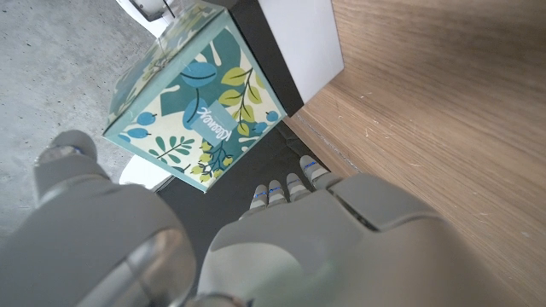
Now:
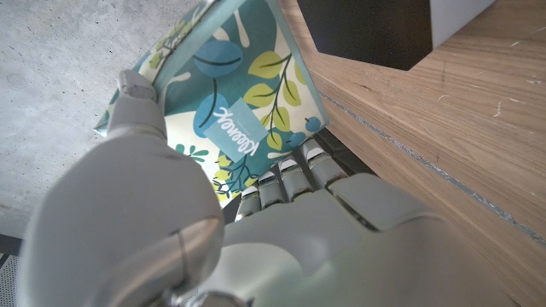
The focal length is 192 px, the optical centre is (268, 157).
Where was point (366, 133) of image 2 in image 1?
[306, 129]
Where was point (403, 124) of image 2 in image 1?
[325, 128]
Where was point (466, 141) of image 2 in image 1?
[358, 148]
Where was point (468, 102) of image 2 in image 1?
[353, 124]
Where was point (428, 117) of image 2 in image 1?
[337, 127]
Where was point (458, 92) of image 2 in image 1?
[346, 116]
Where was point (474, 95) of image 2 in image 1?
[354, 121]
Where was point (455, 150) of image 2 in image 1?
[355, 153]
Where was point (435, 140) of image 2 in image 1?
[344, 144]
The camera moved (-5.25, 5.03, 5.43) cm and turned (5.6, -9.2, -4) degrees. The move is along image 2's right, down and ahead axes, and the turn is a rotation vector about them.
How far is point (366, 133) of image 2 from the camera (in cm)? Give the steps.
Match in image 1: (306, 129)
Lens distortion: small
With the camera's turn undone = (306, 129) rotated by (-5.6, 9.2, 4) degrees = (340, 151)
Shift in x = 340 − 366 = -26 px
Pixels from centre = 340 − 268 = 72 px
Depth = (focal length × move right − pixels from centre × move ahead) / shift = (192 × (-5.25) − 72 × 5.43) / (-26) = (-1008 − 390.96) / (-26) = -1398.96 / (-26) = 53.8 cm
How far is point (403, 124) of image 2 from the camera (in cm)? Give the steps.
Match in image 1: (325, 128)
Lens distortion: small
With the camera's turn undone = (325, 128) rotated by (-5.6, 9.2, 4) degrees = (361, 151)
Shift in x = 361 − 403 = -42 px
Pixels from centre = 361 − 268 = 93 px
Depth = (focal length × move right − pixels from centre × move ahead) / shift = (192 × (-5.25) − 93 × 5.43) / (-42) = (-1008 − 504.99) / (-42) = -1512.99 / (-42) = 36.0 cm
